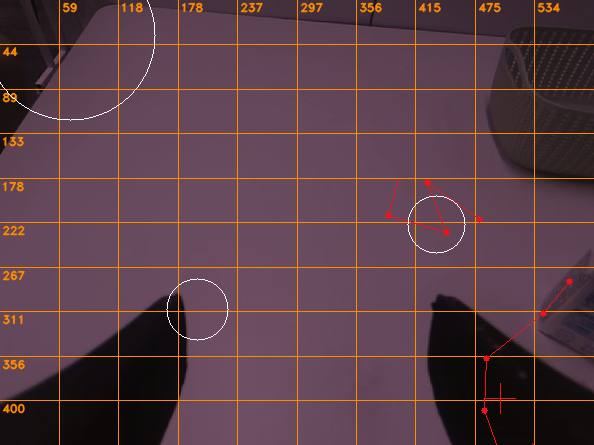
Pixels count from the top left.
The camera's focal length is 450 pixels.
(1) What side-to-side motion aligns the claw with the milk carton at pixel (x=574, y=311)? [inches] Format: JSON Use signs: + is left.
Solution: {"left_in": -7.6}
